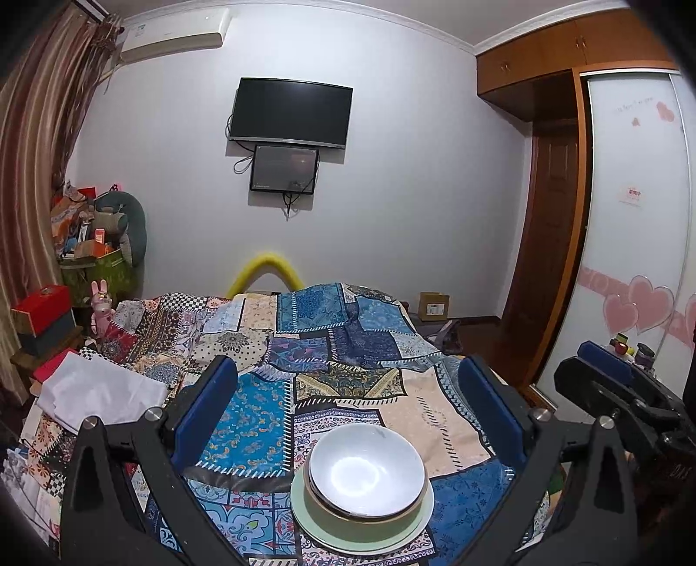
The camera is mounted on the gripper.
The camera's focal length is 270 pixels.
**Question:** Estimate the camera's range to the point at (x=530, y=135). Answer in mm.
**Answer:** 1821 millimetres.

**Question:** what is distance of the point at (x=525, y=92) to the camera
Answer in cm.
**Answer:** 129.8 centimetres.

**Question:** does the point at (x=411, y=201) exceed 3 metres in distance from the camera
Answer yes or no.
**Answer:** No.

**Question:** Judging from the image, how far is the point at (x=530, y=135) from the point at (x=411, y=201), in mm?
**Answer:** 1509 millimetres.

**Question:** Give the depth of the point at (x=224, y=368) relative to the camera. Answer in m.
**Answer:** 0.105 metres.

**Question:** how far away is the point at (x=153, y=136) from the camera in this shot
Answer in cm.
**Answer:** 122.0 centimetres.

